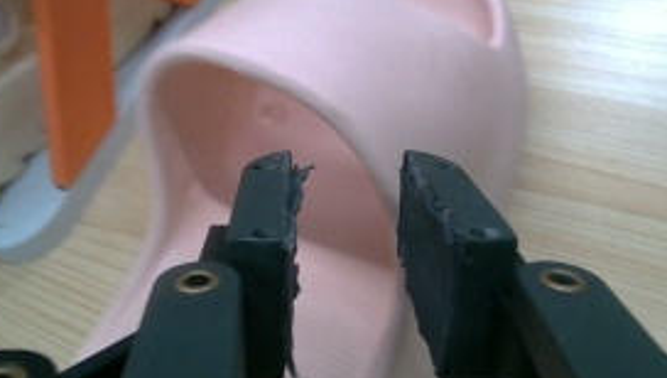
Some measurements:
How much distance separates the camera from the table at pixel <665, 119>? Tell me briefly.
About 194 mm from the camera.
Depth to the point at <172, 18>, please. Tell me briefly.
Roughly 250 mm from the viewpoint.
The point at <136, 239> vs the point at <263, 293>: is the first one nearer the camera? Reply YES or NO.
NO
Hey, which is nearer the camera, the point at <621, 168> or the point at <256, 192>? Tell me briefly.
Pretty sure it's the point at <256, 192>.
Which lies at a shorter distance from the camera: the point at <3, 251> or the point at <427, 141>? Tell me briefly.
Closer: the point at <427, 141>
